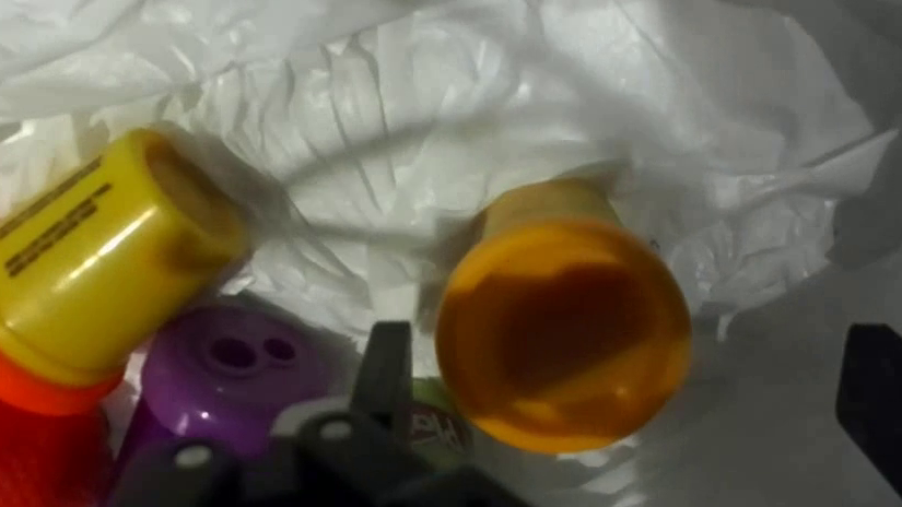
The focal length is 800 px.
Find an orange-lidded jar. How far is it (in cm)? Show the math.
Position in the image: (562, 334)
Opposite edges: (460, 413), (644, 245)
Span in the image = √((644 − 460)² + (413 − 245)²) = 249 px
Actual span ≈ 5.1 cm
Depth = focal length × actual span ÷ span in the image = 800 × 5.1 ÷ 249 = 16.4 cm
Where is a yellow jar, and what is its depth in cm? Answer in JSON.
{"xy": [92, 258], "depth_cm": 17.1}
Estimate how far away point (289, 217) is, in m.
0.203
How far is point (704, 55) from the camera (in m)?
0.185
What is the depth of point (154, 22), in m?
0.172
